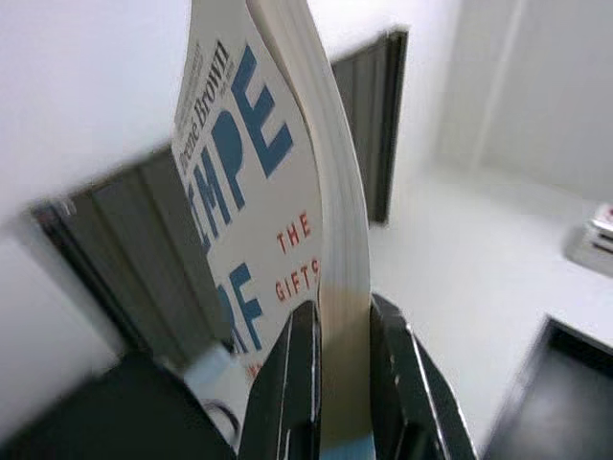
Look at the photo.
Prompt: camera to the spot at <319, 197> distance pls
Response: 0.097 metres

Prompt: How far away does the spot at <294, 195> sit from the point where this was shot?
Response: 0.111 metres

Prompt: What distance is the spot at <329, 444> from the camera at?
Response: 0.088 metres

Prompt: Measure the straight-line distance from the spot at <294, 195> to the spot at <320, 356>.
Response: 0.046 metres

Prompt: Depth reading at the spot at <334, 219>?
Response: 0.094 metres

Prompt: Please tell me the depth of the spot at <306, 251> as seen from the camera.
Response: 0.114 metres

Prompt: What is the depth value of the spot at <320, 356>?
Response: 0.086 metres

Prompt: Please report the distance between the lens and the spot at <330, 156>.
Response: 0.094 metres

